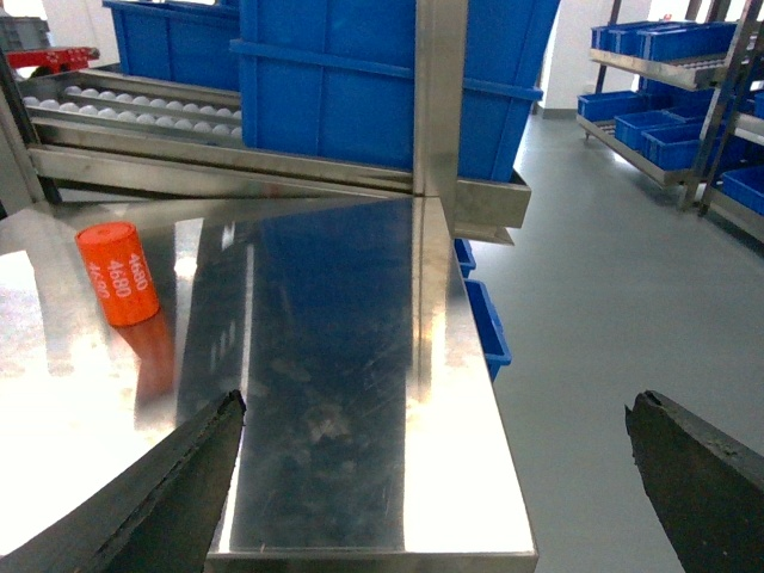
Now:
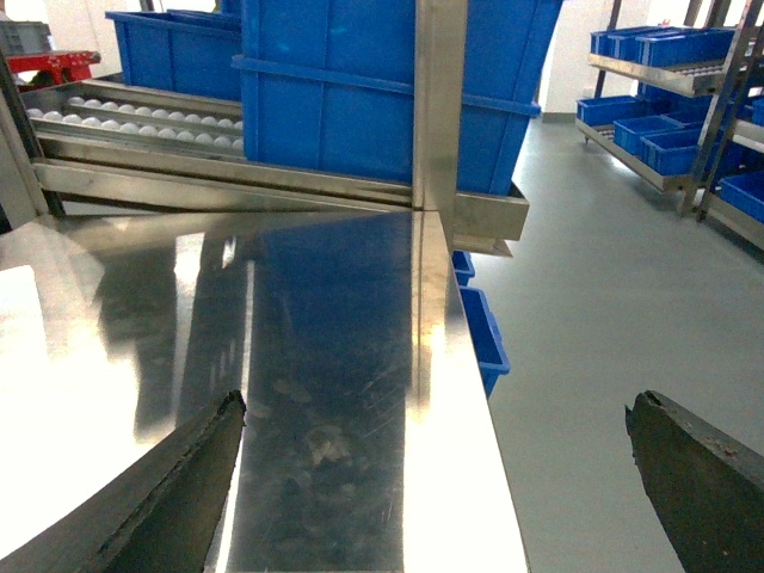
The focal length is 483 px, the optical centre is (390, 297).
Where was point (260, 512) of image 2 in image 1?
[258, 489]
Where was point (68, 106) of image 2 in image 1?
[65, 95]
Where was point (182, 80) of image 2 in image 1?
[180, 70]
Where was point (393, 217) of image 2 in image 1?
[393, 203]
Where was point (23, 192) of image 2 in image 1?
[19, 179]
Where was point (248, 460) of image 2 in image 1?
[247, 438]
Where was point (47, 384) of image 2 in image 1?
[41, 364]
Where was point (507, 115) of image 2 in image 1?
[509, 100]
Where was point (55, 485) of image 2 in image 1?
[48, 462]
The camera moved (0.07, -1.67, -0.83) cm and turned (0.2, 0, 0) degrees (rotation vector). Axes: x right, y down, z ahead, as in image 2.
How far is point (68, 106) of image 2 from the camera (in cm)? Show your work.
In image 1: (65, 95)
Lens distortion: small
Corrected for the turn = (65, 95) rotated by (-0.2, 0, 0) degrees = (65, 97)
Shift in y = 97 - 106 = -9 px, too small to triangulate
Depth by eye ≈ 104.0 cm
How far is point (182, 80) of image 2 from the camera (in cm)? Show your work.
In image 1: (180, 70)
Lens distortion: small
Corrected for the turn = (180, 70) rotated by (-0.2, 0, 0) degrees = (180, 72)
Shift in y = 72 - 80 = -8 px, too small to triangulate
Depth by eye ≈ 116.4 cm
